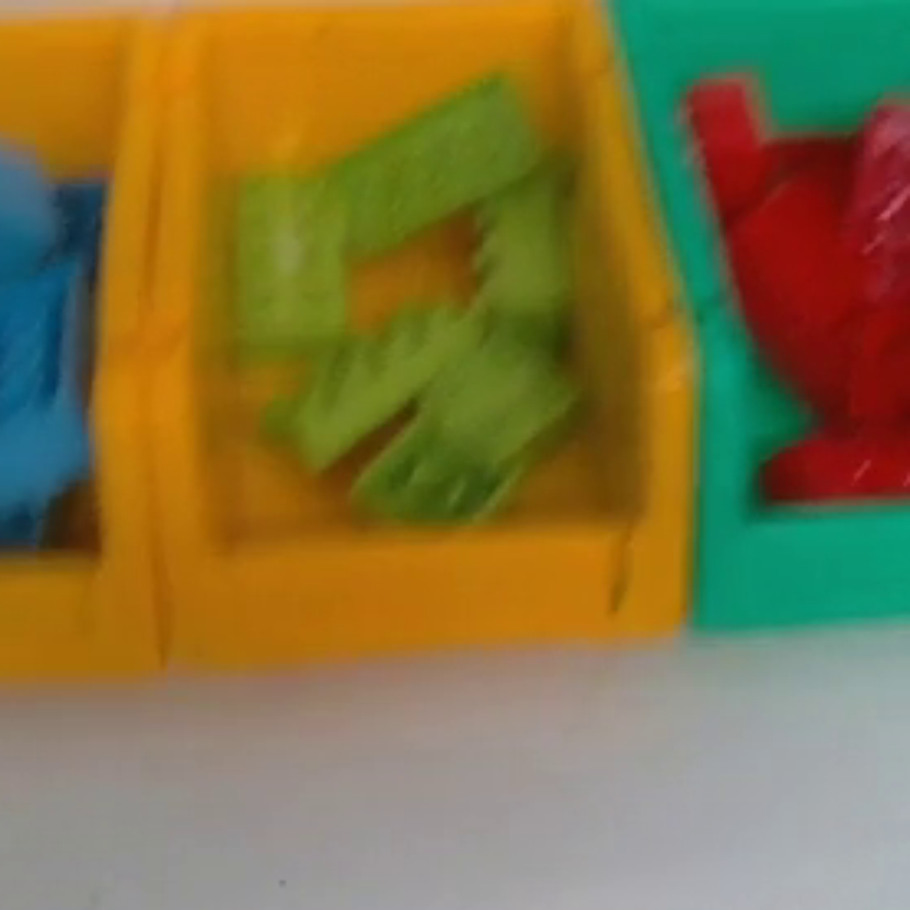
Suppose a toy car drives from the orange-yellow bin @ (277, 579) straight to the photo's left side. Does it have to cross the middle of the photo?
no
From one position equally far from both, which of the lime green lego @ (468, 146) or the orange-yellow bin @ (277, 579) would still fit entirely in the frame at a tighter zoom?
the lime green lego
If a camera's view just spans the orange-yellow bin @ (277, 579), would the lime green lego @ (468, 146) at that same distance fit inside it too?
yes
